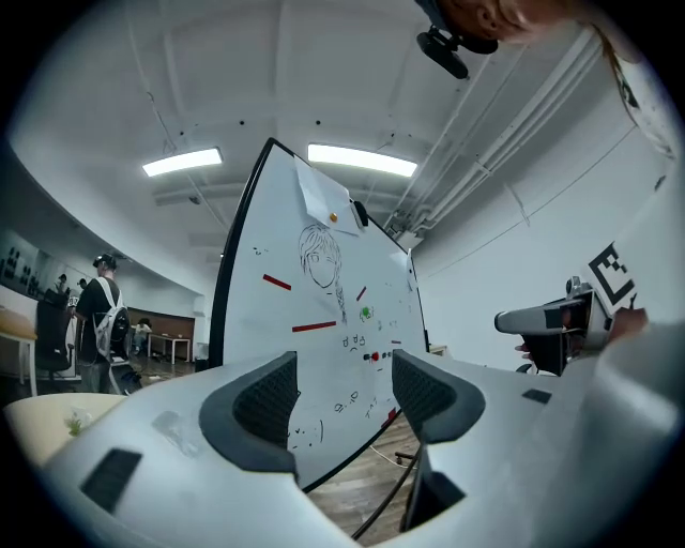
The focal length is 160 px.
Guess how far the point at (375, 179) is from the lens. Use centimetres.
around 242.3 cm
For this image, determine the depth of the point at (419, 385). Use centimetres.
around 6.4 cm
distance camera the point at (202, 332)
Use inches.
around 137.6 in
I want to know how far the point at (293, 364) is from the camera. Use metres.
around 0.082 m
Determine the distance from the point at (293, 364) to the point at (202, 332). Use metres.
around 5.441 m
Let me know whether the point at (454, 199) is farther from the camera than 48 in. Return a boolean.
true
